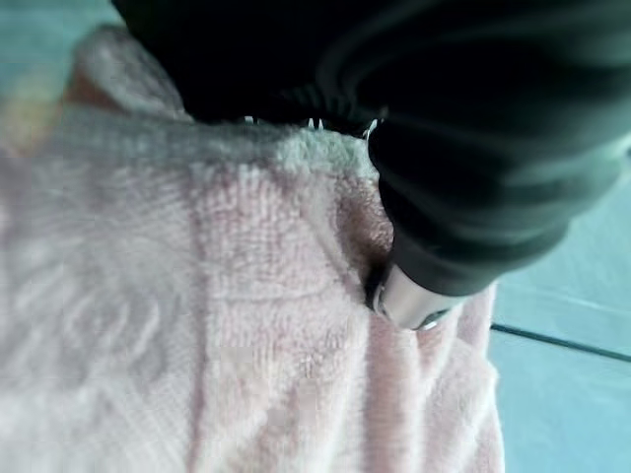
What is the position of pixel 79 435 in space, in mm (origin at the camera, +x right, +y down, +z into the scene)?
(-82, 61, 104)

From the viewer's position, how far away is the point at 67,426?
0.104 metres

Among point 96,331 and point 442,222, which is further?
point 96,331

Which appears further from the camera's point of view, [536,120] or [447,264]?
[447,264]

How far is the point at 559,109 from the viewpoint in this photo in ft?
0.134

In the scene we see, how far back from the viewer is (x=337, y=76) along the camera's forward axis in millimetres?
62

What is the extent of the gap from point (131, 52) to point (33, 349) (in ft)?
0.389

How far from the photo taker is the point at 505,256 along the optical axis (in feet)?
0.232

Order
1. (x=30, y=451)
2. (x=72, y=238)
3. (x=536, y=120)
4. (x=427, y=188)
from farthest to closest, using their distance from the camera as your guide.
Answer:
(x=72, y=238), (x=30, y=451), (x=427, y=188), (x=536, y=120)

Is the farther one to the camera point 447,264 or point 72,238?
point 72,238

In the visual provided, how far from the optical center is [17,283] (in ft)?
0.371

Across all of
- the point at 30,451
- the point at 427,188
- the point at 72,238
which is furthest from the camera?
the point at 72,238

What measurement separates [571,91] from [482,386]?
0.389 ft

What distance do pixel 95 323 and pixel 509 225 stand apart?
0.453 feet

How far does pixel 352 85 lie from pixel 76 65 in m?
0.129

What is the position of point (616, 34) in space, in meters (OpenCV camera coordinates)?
(0.035, -0.026, 0.035)

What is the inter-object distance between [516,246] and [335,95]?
55 millimetres

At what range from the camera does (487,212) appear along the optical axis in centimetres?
5.9

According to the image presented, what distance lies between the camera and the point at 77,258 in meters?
0.122

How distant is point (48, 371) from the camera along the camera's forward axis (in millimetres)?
109

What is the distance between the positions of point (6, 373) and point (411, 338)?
14.2 cm

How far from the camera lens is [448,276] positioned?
0.271 feet

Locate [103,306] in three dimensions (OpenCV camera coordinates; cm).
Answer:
(-8.4, 2.0, 11.8)
